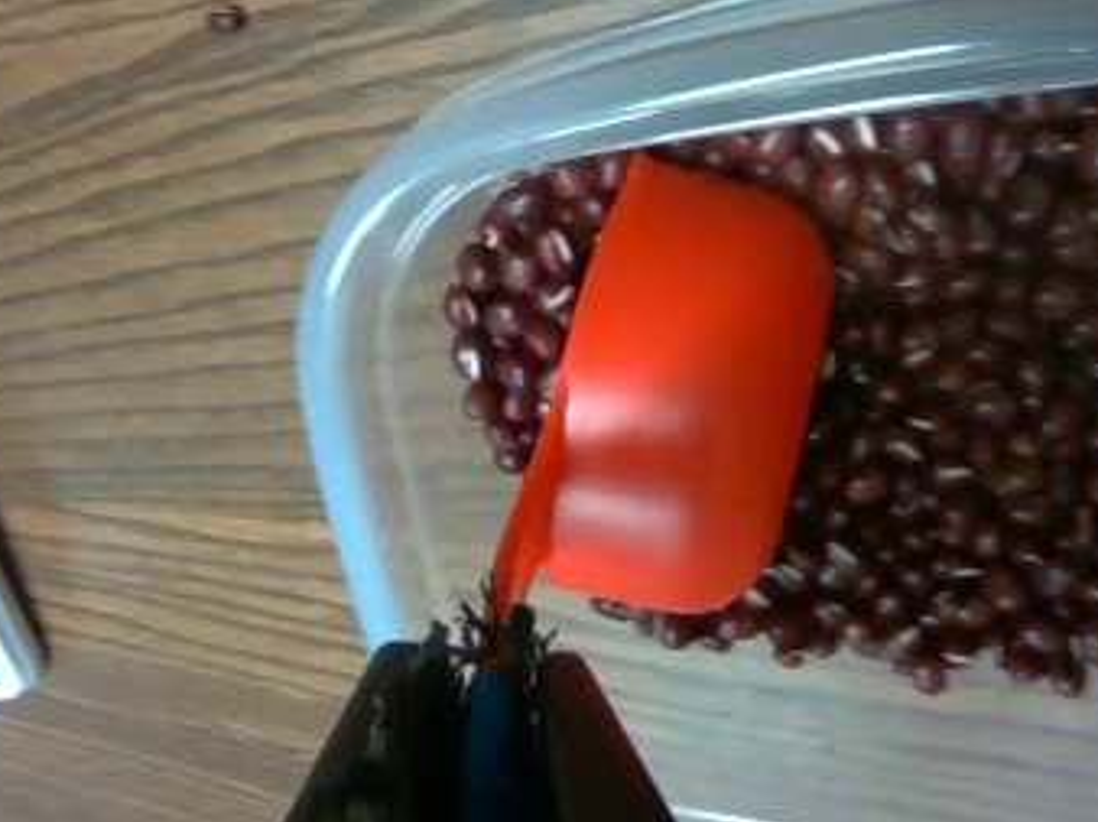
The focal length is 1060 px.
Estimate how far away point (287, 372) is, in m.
0.24
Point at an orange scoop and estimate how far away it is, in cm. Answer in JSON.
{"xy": [664, 466], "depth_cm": 13.2}
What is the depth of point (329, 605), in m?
0.26
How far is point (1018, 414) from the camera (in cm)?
15.1
